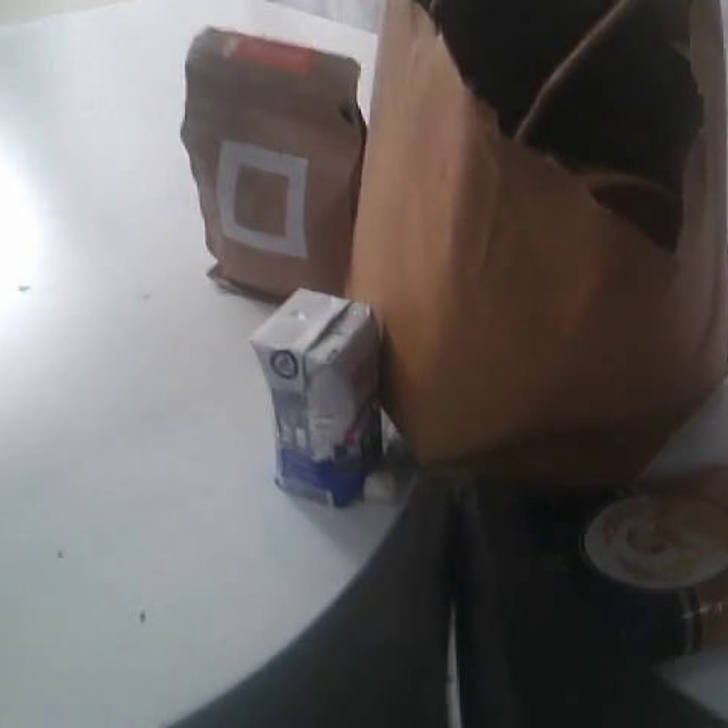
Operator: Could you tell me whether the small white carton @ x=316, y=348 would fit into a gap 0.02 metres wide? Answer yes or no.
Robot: No.
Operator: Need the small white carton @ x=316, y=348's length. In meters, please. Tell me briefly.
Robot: Approximately 0.108 metres.
